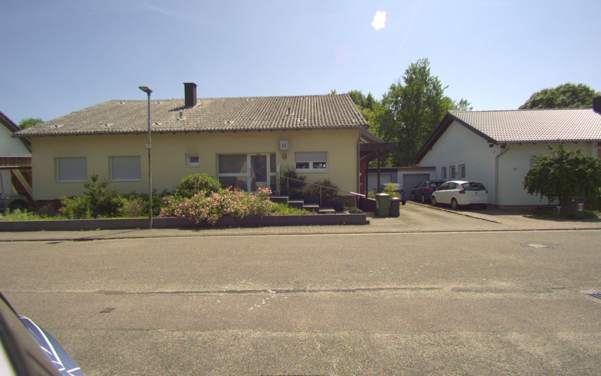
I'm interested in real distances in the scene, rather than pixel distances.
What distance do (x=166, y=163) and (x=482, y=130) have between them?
1720 cm

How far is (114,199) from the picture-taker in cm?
1310

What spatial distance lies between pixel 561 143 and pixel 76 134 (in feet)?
71.9

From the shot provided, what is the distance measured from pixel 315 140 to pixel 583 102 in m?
64.5

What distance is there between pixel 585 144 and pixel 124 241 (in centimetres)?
2192

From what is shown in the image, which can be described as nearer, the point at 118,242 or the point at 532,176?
the point at 118,242

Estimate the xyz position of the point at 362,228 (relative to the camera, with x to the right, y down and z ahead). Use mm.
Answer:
(2197, 1355, 10356)

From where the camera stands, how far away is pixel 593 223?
11054 millimetres

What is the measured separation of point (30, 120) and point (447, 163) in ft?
248

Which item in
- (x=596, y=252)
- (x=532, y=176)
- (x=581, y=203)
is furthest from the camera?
(x=532, y=176)

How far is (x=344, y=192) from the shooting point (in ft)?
48.8

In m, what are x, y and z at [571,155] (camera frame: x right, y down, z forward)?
(11.60, -1.28, 13.13)

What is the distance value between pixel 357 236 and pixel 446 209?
9917mm

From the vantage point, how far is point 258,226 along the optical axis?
11.1m

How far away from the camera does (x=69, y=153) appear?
15.6m

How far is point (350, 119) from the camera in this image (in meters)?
14.9

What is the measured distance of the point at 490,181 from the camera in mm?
17880

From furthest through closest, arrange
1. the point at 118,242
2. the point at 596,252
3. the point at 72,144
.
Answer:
the point at 72,144
the point at 118,242
the point at 596,252

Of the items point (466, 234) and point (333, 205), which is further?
point (333, 205)

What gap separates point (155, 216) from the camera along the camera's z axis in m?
12.1

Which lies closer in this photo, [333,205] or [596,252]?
[596,252]

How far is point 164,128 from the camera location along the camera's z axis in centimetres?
1483

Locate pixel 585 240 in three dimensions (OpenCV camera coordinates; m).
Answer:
(7.32, 1.31, 7.88)
